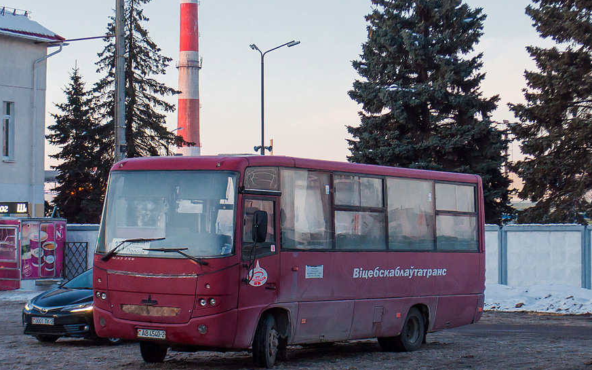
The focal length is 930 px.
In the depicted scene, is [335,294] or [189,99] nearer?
[335,294]

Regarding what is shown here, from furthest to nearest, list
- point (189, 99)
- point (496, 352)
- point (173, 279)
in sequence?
point (189, 99) → point (496, 352) → point (173, 279)

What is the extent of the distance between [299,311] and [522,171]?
27.2 meters

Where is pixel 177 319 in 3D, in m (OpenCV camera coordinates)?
(-1.49, 1.69, 11.65)

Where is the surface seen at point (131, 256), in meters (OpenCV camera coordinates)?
(-2.13, 0.93, 11.98)

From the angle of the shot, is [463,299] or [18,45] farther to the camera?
[18,45]

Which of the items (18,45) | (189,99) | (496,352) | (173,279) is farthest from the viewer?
(189,99)

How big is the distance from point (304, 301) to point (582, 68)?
91.7ft

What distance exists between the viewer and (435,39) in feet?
129

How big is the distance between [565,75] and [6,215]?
22016 mm

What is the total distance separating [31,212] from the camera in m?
36.4

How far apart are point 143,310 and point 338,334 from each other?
3.15 meters

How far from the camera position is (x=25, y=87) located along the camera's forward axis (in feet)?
119

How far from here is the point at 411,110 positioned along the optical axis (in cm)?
3971

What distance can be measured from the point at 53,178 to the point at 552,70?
28860mm

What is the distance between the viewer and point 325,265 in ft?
43.7

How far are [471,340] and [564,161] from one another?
880 inches

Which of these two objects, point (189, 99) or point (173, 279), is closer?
point (173, 279)

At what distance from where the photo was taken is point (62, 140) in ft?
188

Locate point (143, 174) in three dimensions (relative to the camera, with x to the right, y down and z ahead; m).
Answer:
(-2.04, -0.14, 12.35)

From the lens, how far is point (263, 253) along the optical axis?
12157 millimetres

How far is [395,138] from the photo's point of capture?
39.1 m

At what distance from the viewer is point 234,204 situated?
11.8 meters
